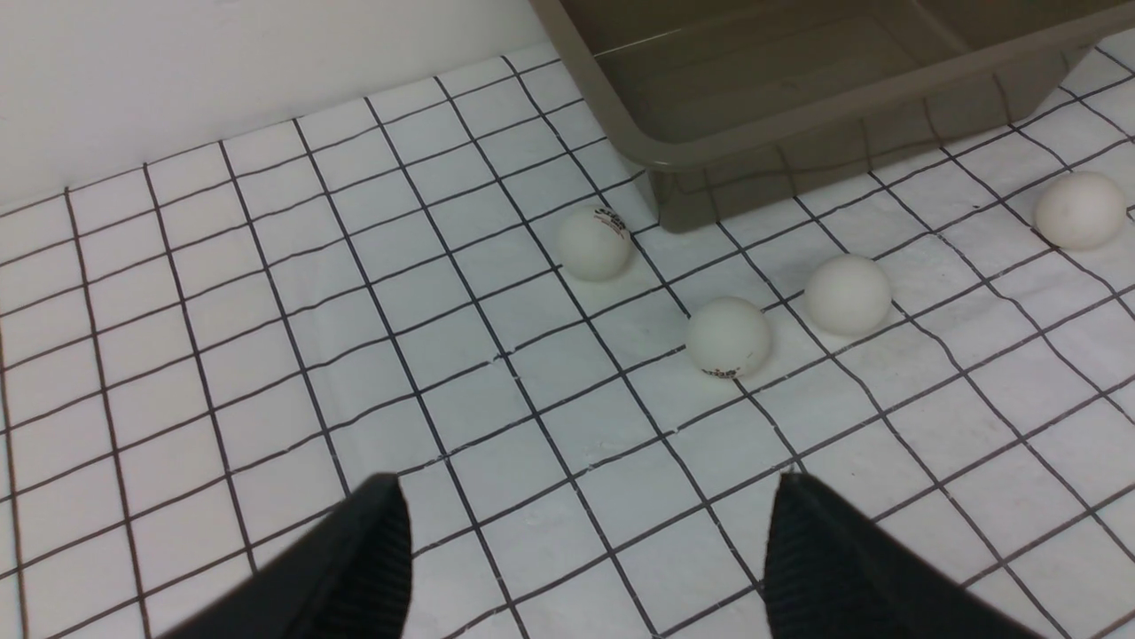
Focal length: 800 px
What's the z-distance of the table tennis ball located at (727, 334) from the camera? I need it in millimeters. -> 377 millimeters.
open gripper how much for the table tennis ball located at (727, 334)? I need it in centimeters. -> 4.0 centimeters.
